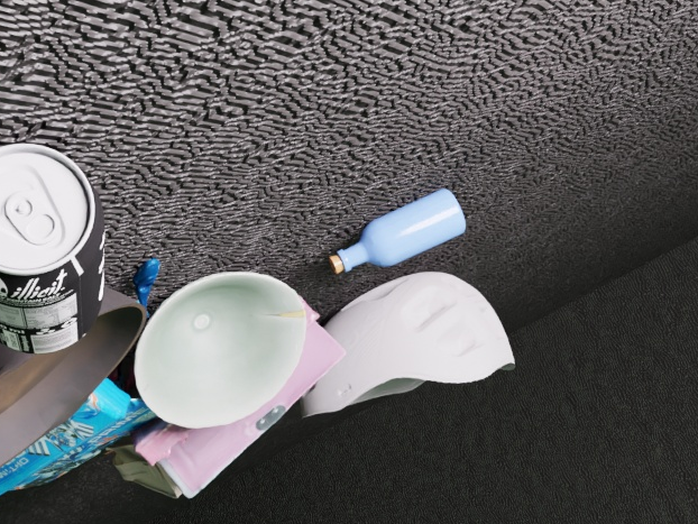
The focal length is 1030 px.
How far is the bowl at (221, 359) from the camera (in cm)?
98.7
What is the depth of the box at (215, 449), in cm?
108.1
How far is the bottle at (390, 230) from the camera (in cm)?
99.4
